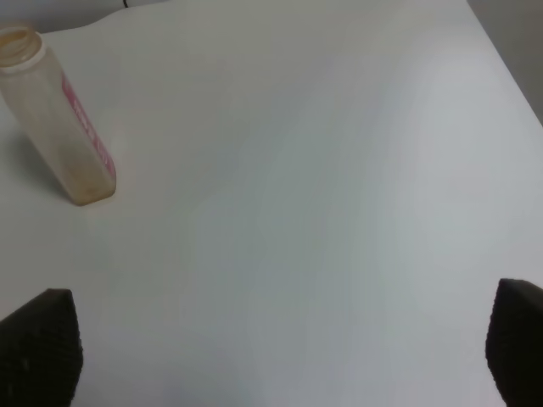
A string stretched from the surface at (x=176, y=22) to the surface at (x=49, y=310) would measure 0.545 m.
The distance between the lens and the surface at (x=511, y=96) is 0.486 m.
The segment joining the surface at (x=151, y=394) and the surface at (x=385, y=371) has a length of 0.151 m.
The z-distance from the camera to the surface at (x=49, y=310) is 0.104 m.
